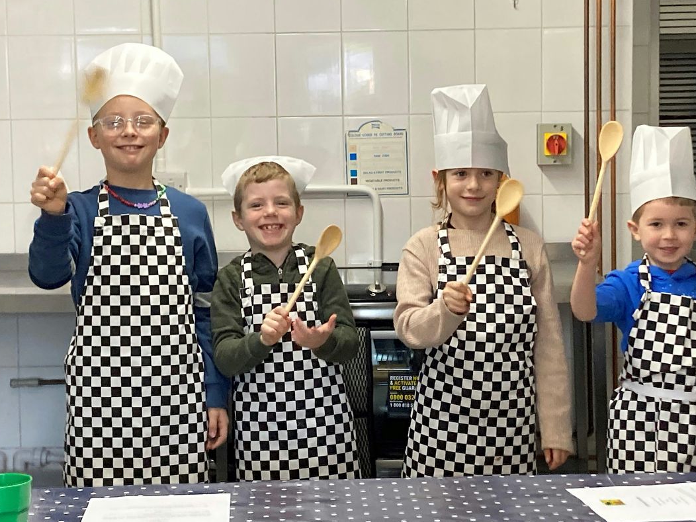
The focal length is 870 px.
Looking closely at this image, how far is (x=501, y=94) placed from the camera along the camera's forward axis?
8.12 feet

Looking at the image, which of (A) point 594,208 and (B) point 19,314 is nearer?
(A) point 594,208

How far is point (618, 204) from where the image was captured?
2.52 meters

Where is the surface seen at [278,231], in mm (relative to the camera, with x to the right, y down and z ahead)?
(-127, -54, 1596)

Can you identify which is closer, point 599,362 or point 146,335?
point 146,335

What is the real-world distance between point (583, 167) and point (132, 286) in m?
1.44

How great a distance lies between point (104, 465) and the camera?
5.09ft

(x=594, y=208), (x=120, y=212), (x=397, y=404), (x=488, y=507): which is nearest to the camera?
(x=488, y=507)

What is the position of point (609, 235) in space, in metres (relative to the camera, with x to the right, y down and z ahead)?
(0.75, -0.07, 2.49)

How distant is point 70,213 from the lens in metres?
1.49

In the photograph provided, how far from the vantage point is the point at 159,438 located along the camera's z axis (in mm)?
1561

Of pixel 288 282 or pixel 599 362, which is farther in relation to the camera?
pixel 599 362

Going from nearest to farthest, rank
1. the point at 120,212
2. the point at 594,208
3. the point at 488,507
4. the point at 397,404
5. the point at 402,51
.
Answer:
1. the point at 488,507
2. the point at 594,208
3. the point at 120,212
4. the point at 397,404
5. the point at 402,51

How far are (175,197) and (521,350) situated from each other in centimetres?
71

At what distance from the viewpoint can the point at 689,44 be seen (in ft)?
9.23

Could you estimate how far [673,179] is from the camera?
1.55 metres

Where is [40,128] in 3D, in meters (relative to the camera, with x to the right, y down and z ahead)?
(-0.88, -0.38, 2.51)

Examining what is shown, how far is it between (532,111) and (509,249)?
0.94 meters

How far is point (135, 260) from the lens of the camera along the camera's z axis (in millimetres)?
1573

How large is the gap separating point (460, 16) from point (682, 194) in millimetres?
1117

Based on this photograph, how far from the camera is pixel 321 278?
1.64 m

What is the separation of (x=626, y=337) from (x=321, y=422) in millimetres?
582

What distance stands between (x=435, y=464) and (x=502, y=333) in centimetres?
28
